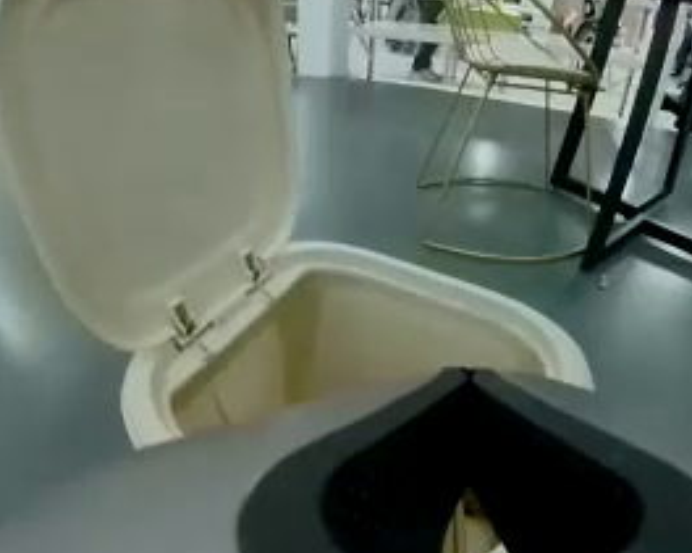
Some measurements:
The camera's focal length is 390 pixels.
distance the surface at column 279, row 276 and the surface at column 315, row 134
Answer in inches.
52.1 in
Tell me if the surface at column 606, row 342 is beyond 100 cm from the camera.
No
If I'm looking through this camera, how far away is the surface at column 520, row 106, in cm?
192.3 cm
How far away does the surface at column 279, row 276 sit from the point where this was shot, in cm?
33.2 cm
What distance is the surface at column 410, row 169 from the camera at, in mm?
1313 mm
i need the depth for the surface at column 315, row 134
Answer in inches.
60.4 in
